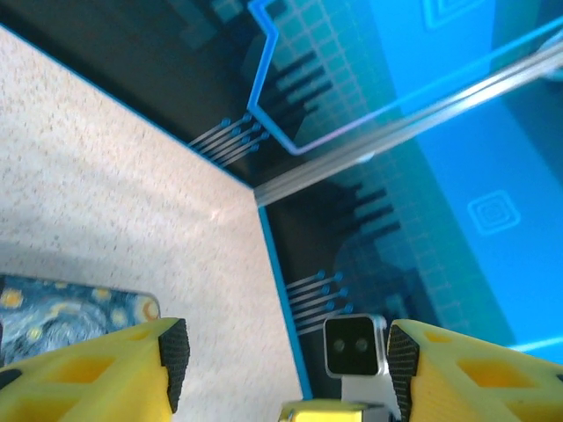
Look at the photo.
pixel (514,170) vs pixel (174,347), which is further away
pixel (514,170)
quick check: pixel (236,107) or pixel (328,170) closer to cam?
pixel (236,107)
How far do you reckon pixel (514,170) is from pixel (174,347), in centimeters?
approximately 79.1 centimeters
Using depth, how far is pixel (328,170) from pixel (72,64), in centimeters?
approximately 57.0 centimeters
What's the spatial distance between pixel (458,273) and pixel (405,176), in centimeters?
approximately 24.1 centimeters
